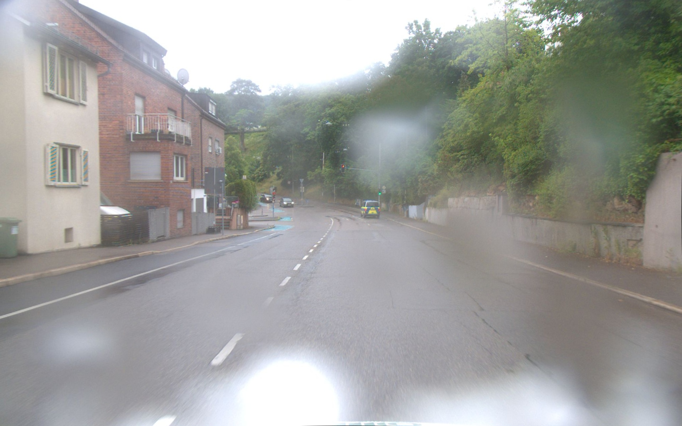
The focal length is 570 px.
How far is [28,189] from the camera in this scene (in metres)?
16.6

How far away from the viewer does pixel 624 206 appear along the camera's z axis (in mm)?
16144

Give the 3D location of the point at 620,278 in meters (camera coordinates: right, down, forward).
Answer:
(5.90, 1.42, 12.36)

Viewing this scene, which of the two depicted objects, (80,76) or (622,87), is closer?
(622,87)

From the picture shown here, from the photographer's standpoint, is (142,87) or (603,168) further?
(142,87)

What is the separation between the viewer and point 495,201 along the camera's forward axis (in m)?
30.8

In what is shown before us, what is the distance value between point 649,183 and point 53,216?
56.1 feet

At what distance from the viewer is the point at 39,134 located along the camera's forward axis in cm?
1713

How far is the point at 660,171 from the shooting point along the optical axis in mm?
13739

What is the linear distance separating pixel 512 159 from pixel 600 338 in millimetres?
18449

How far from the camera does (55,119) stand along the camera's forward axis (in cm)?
1807

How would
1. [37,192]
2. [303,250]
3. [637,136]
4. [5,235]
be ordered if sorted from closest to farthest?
[637,136], [5,235], [37,192], [303,250]

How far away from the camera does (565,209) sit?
774 inches

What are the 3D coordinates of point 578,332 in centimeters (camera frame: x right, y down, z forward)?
(298, 151, 736)

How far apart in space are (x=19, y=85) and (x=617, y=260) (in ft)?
57.1

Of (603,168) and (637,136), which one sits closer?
(637,136)

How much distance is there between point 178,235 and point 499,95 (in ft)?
61.6

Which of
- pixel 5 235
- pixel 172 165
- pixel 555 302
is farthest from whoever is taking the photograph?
pixel 172 165

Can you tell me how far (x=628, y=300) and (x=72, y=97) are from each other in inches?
706

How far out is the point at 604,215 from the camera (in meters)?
17.0

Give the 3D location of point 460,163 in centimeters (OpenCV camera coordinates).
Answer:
(724, -281, 3650)

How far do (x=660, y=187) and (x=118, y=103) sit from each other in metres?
22.9

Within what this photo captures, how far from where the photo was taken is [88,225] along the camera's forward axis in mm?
20312
